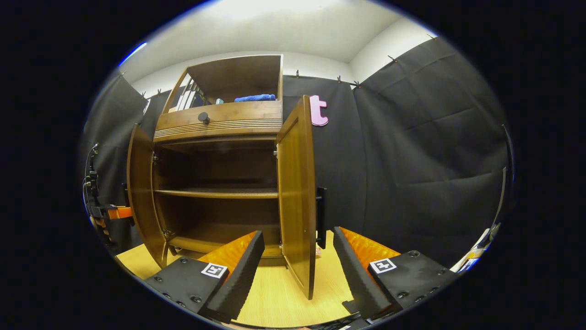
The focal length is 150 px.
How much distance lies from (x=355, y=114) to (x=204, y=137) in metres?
1.066

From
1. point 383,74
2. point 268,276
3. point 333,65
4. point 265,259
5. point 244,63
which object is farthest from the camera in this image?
point 333,65

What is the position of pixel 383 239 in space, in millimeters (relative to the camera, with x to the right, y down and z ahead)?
(598, 531, 745)

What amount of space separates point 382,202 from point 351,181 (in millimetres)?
278

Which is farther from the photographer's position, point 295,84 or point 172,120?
point 295,84

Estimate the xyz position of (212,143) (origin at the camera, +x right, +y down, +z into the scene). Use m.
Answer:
(-0.319, -0.113, 0.507)

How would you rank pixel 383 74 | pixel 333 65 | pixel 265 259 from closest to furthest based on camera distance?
pixel 265 259 < pixel 383 74 < pixel 333 65

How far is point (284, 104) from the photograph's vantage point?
0.949 metres

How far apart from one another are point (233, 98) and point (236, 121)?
60.1 cm

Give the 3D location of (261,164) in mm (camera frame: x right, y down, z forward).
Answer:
(-176, -23, 771)

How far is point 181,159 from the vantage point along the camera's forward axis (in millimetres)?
622

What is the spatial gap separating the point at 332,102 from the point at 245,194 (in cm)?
99.7

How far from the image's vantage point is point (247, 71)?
25.76 inches

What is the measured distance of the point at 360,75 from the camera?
1672mm

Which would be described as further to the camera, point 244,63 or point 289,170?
point 244,63

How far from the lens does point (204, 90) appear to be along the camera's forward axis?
75.3cm

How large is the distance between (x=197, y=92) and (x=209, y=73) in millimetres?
209

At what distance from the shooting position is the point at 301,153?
24.2 centimetres

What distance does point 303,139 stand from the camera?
22.7 cm

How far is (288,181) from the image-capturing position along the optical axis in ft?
1.140

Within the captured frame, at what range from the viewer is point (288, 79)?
1.006 meters

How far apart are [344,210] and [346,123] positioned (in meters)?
0.728

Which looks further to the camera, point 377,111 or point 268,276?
point 377,111
